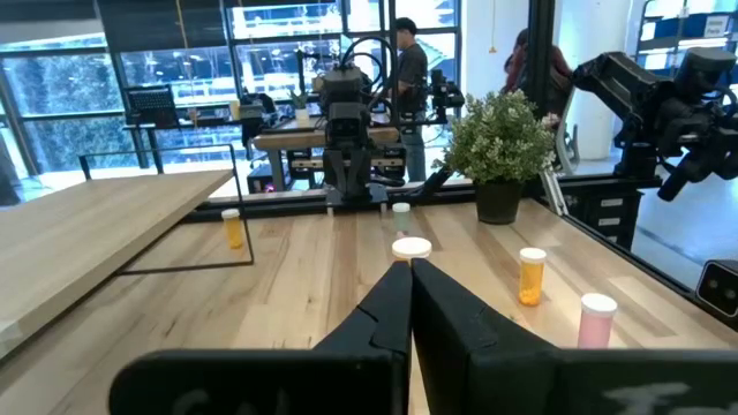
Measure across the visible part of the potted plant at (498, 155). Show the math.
True size: about 14.8 cm
Opposite edges: (453, 126), (533, 177)
Size in pixels = sqrt((533 - 453)^2 + (177 - 126)^2) = 95 px
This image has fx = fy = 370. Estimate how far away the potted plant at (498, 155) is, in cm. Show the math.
Distance from the camera = focal length * true size / size in pixels = 370 * 14.8 / 95 = 57.6 cm
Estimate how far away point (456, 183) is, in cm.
81.1
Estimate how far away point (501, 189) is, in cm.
61.3
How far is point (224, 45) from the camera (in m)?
3.635
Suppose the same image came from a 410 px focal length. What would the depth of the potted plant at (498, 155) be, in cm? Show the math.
Distance from the camera = focal length * true size / size in pixels = 410 * 14.8 / 95 = 63.9 cm
